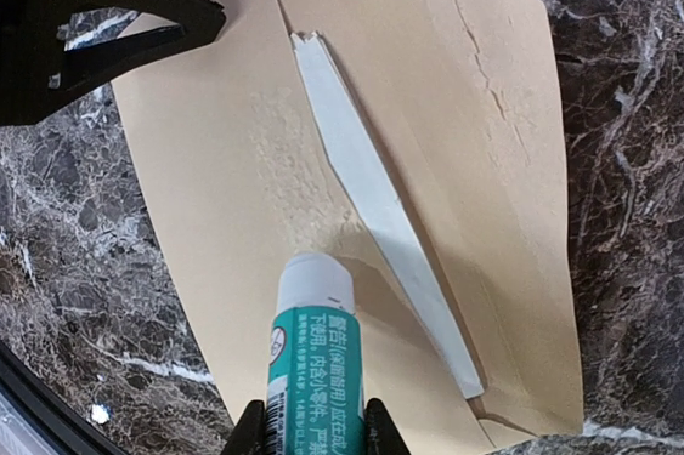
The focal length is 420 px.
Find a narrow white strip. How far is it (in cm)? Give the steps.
Position in the image: (352, 155)
Endpoints: (366, 224), (402, 206)
Apparent size = √((402 − 366)² + (224 − 206)²) = 40 px
True size ≈ 1.2 cm
Depth = focal length × true size ÷ apparent size = 420 × 1.2 ÷ 40 = 12.6 cm
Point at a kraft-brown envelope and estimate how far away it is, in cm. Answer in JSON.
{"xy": [439, 41], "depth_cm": 11.8}
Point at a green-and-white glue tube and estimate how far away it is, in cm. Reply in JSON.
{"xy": [315, 434], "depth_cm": 7.5}
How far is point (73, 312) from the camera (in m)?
0.199
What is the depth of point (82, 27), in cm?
19.1
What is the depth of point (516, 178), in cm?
10.9
